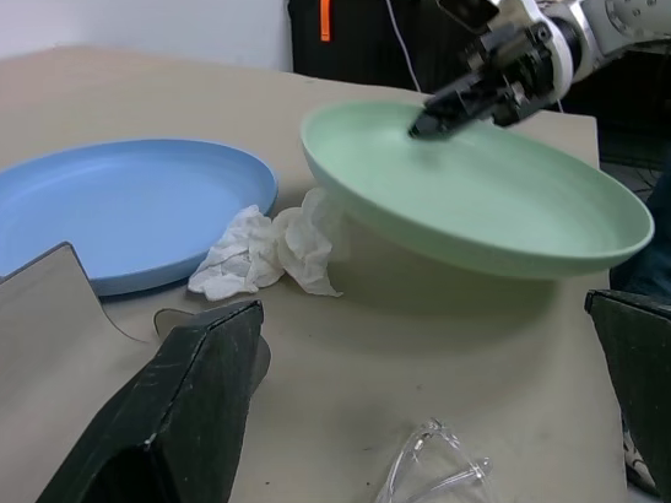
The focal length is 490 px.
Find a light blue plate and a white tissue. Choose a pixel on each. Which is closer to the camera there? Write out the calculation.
Light blue plate: at (153, 222), depth ≈ 30.3 cm
White tissue: at (258, 249), depth ≈ 26.1 cm
Comparison: 26.1 < 30.3
Closer to the camera: white tissue
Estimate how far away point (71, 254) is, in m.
0.199
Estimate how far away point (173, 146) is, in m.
0.379
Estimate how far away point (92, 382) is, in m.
0.195
